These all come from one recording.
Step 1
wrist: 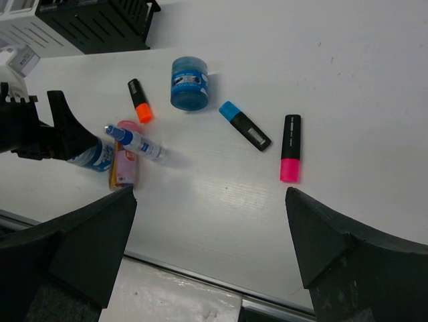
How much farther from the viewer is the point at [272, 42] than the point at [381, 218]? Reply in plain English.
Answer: Something like 0.125 metres.
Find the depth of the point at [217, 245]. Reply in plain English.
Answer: It's roughly 0.402 metres from the lens.
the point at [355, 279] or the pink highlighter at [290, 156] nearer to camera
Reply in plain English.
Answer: The point at [355, 279] is closer.
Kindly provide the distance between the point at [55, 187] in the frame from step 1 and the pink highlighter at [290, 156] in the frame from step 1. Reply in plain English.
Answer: About 0.483 metres, straight-line.
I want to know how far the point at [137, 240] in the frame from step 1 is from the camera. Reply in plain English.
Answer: Roughly 0.450 metres.
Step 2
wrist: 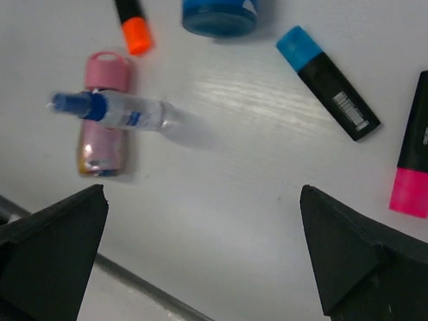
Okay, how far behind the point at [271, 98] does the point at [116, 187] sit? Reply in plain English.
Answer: That's about 0.084 metres.
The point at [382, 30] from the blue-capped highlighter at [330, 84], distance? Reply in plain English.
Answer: About 0.058 metres, straight-line.
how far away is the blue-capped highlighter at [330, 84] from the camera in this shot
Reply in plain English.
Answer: The blue-capped highlighter at [330, 84] sits about 0.262 metres away.
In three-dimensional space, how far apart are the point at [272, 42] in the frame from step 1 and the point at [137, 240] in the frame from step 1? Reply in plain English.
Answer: It comes to 0.419 metres.
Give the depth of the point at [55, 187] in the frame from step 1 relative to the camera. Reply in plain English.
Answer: About 0.548 metres from the camera.
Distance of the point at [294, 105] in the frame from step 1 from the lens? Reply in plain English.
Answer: About 0.419 metres.
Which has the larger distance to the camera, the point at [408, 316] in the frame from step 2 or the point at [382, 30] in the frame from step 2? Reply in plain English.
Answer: Probably the point at [382, 30] in the frame from step 2.
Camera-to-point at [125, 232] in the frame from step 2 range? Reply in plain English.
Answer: 0.378 metres from the camera.
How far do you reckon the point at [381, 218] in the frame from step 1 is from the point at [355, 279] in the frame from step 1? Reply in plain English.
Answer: My estimate is 0.322 metres.
